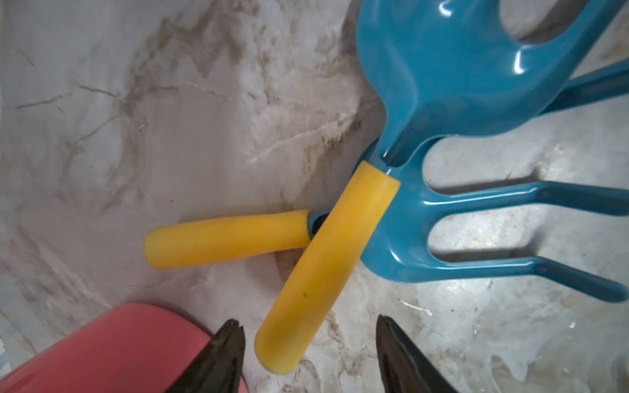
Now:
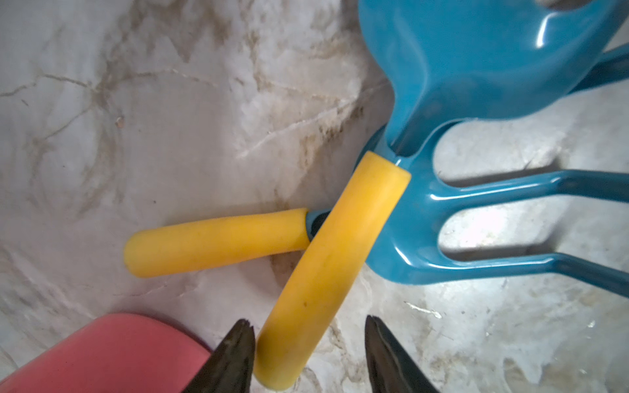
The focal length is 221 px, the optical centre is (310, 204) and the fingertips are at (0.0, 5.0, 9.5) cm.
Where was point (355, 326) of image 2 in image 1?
[352, 321]
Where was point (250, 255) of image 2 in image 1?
[257, 251]
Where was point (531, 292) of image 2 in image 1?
[516, 293]
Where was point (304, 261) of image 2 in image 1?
[305, 257]
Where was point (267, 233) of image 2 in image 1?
[273, 231]
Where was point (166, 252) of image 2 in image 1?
[181, 247]
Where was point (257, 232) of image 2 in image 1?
[264, 230]
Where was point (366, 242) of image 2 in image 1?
[361, 240]
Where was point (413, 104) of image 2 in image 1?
[405, 119]
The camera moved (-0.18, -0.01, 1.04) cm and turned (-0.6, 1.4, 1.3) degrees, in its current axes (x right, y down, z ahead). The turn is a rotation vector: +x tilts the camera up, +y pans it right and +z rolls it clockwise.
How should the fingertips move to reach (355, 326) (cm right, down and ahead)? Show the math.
Match in image 1: (352, 321)
Lens distortion: small
With the camera's turn undone = (352, 321) rotated by (0.6, -1.4, -1.3) degrees = (349, 317)
Disparity in y = 317 - 326 = -9 px, too small to triangulate
Estimated depth: about 12.5 cm
Right of the camera: about 2.5 cm
Down from the camera: about 6.5 cm
Offset = (right, down, depth) - fingertips = (2.5, 6.5, 12.5) - (0.0, 5.0, 9.5) = (2.5, 1.5, 3.0) cm
Would closing now pinch that exact spot? no
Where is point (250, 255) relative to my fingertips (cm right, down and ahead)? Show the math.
Match in image 1: (257, 251)
Lens distortion: small
With the camera's turn undone = (257, 251) rotated by (0.6, -1.4, -1.3) degrees = (252, 250)
Disparity in y = 250 - 255 = -5 px, too small to triangulate
Estimated depth: about 10.2 cm
Right of the camera: about -2.8 cm
Down from the camera: about 2.2 cm
Offset = (right, down, depth) - fingertips = (-2.8, 2.2, 10.2) - (0.0, 5.0, 9.5) = (-2.8, -2.8, 0.7) cm
Would closing now pinch that exact spot? no
